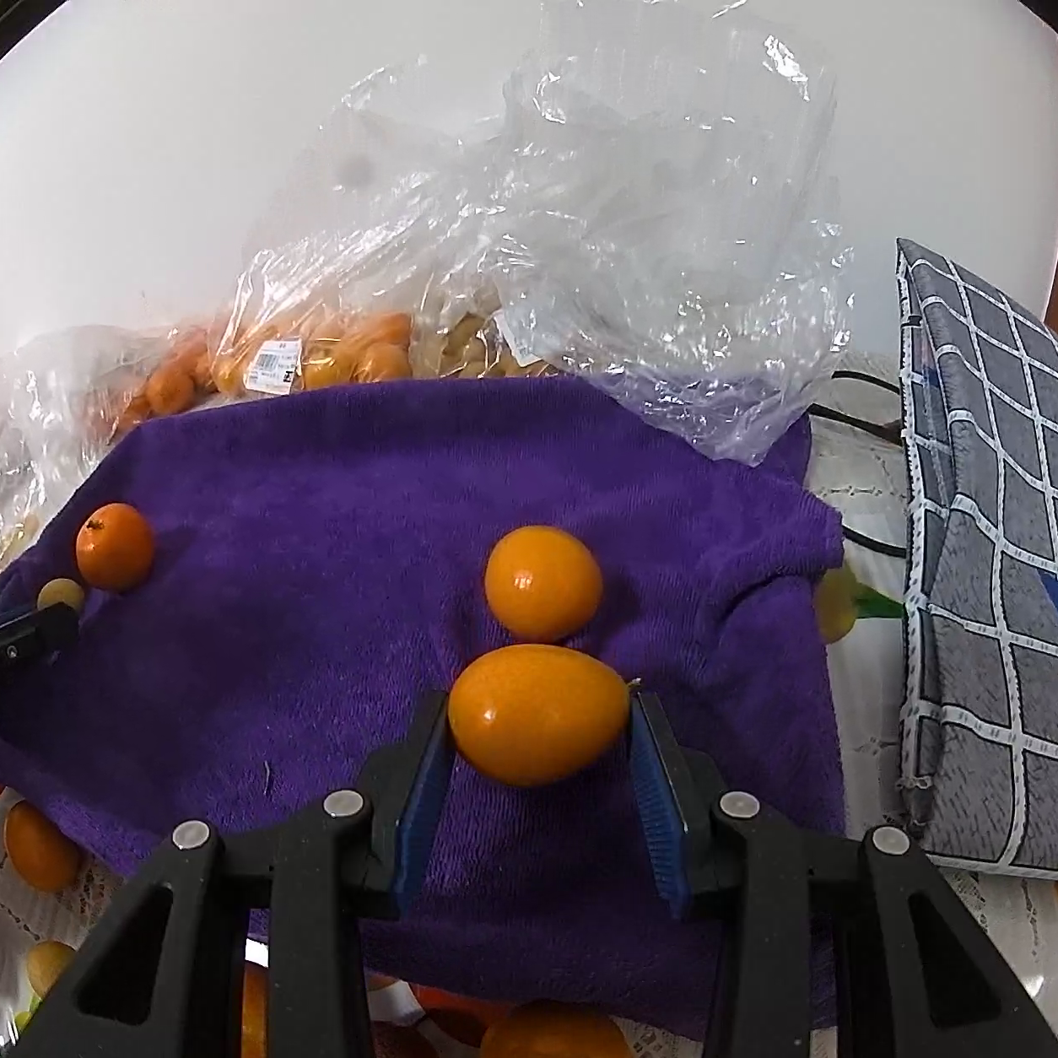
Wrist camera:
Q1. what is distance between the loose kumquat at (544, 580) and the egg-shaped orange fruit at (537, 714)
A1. Approx. 0.049 m

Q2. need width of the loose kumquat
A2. Approx. 0.033 m

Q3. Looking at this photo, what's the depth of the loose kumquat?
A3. Approx. 0.143 m

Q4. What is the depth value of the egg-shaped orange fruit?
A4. Approx. 0.101 m

